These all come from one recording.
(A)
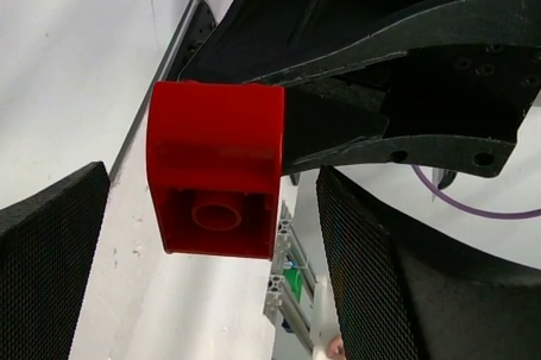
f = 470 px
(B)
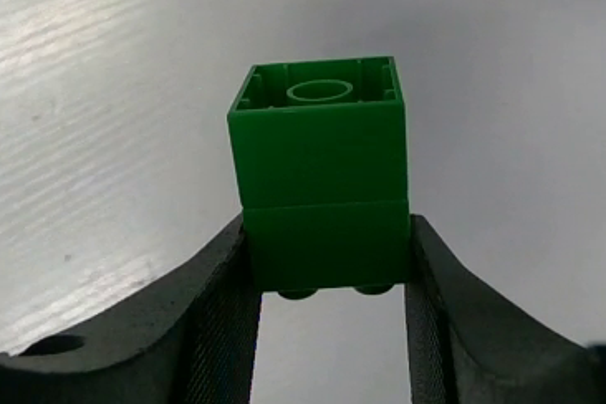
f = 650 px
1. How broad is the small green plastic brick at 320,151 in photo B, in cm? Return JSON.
{"result_cm": 3.2}
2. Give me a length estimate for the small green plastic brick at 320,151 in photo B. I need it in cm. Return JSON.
{"result_cm": 5.0}
